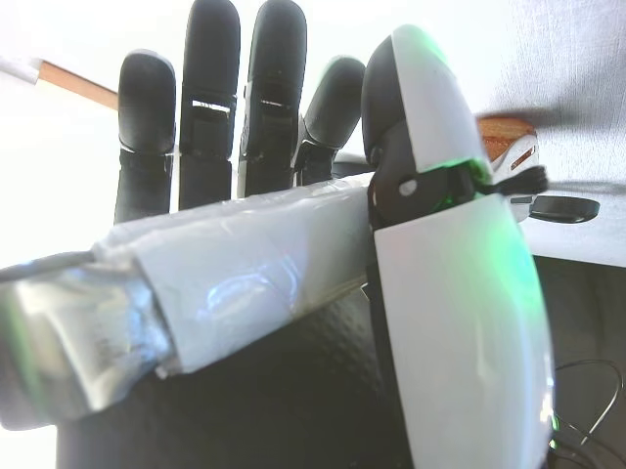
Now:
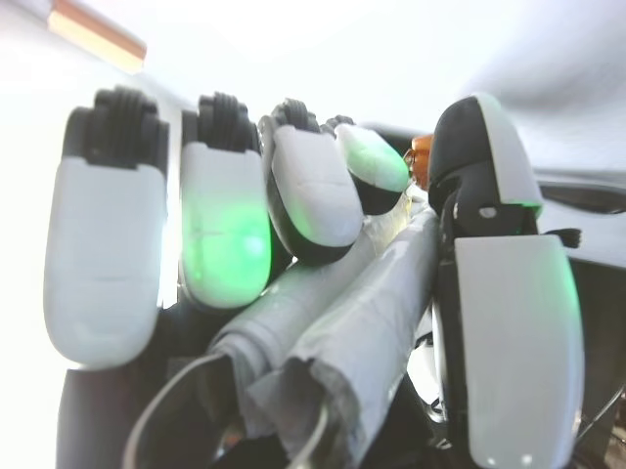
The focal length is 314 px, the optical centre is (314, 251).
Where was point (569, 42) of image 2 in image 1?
[484, 79]
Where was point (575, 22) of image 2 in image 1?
[483, 64]
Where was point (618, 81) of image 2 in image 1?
[541, 107]
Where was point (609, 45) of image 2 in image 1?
[520, 79]
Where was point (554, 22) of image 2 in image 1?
[465, 65]
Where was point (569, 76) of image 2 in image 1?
[496, 106]
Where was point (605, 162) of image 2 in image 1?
[558, 175]
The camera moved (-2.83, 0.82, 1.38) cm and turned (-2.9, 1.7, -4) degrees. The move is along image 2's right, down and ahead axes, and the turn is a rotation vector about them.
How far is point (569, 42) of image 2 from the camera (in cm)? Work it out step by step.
Same point in image 1: (484, 79)
Lens distortion: too large to triangulate
Depth ≈ 12.3 cm
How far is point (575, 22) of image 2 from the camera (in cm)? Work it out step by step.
Same point in image 1: (483, 64)
Lens distortion: too large to triangulate
Depth ≈ 11.4 cm
